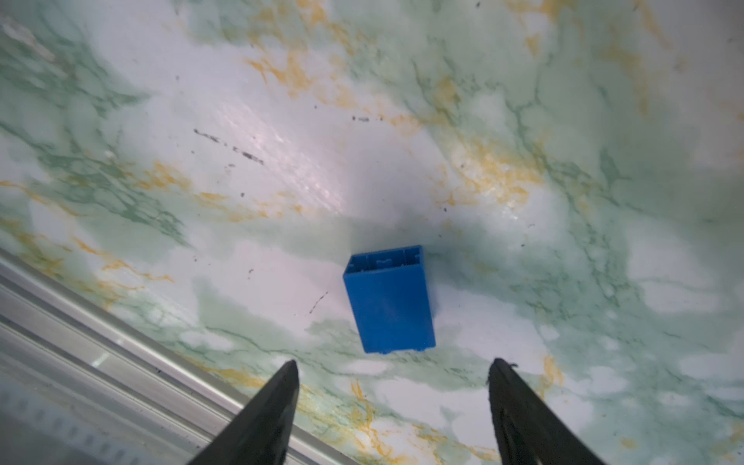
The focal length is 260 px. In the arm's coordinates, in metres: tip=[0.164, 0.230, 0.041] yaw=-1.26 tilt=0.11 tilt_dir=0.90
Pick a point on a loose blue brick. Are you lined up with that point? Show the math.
Loose blue brick: pixel (390, 300)
Going straight down, the gripper lands at: (390, 339)
Gap right in the image ≈ 0.001 m
Gap up in the image ≈ 0.019 m
Image right, in the arm's axes = (cos(yaw), sin(yaw)) = (cos(-1.26), sin(-1.26)) = (0.306, -0.952)
Image up, in the arm's axes = (-sin(yaw), cos(yaw)) = (0.952, 0.306)
Move = gap right × image right + gap up × image up = 0.001 × (0.306, -0.952) + 0.019 × (0.952, 0.306) = (0.018, 0.005) m
Goal = tip + move = (0.164, 0.230) + (0.018, 0.005) = (0.182, 0.235) m
Distance to move = √(0.018² + 0.005²) = 0.019 m
Lined up (within 0.02 m)? 0.019 < 0.02, so yes
